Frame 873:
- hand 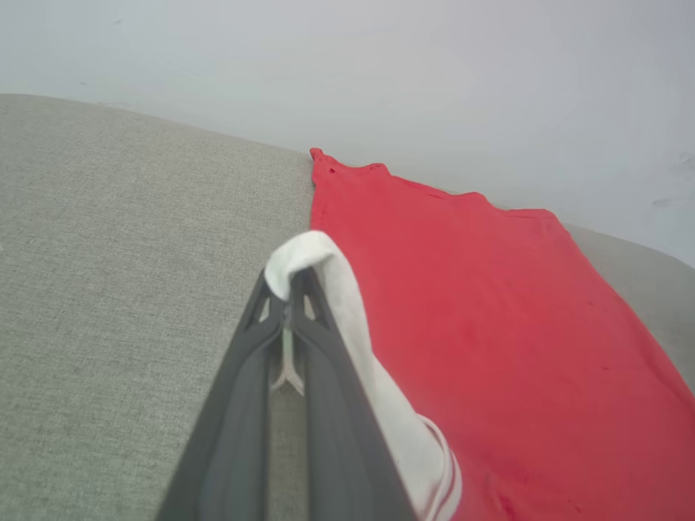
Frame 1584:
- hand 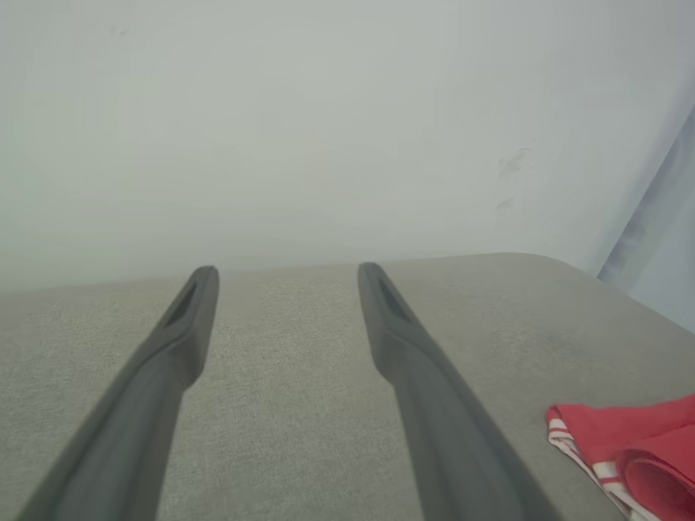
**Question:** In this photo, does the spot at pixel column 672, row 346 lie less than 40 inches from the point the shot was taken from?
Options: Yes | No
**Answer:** Yes

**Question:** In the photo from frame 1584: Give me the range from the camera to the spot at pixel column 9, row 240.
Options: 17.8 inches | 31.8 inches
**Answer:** 17.8 inches

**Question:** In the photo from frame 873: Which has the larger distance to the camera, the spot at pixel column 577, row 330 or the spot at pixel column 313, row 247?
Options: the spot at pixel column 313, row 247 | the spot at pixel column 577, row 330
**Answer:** the spot at pixel column 577, row 330

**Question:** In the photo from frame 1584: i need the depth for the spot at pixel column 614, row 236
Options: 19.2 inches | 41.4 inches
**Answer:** 41.4 inches

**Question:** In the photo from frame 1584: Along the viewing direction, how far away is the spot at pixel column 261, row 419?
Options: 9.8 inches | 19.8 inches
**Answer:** 9.8 inches

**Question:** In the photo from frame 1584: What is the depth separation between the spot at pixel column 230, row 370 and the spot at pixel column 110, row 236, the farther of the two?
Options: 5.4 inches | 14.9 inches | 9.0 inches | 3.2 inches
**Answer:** 9.0 inches

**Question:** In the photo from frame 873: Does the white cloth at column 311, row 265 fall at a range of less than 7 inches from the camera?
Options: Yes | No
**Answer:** Yes

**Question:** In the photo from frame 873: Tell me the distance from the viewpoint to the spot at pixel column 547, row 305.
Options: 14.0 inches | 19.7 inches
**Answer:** 14.0 inches

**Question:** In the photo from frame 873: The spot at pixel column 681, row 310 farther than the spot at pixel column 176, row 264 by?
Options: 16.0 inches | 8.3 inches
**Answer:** 8.3 inches

